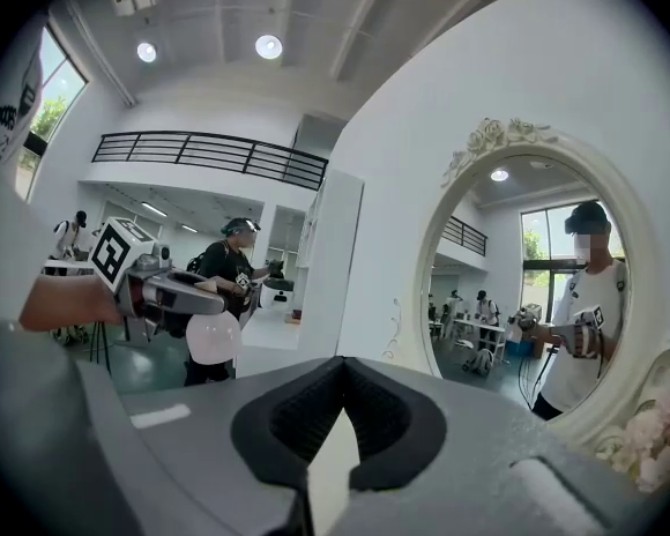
Input: If I drew a straight line from the bottle @ (214, 339) to pixel (400, 198), how long would it be in cm? No need to be exact. Number only.
Output: 69
Input: Seen from the camera, which is farther off, the bottle @ (214, 339) or pixel (400, 198)?
Output: pixel (400, 198)
Input: What distance separates pixel (392, 281) from the camera in cm? No need to be exact. Number only.
Output: 60
Input: quick q: pixel (302, 194) farther from cam than pixel (355, 252)? Return a boolean.
Output: True
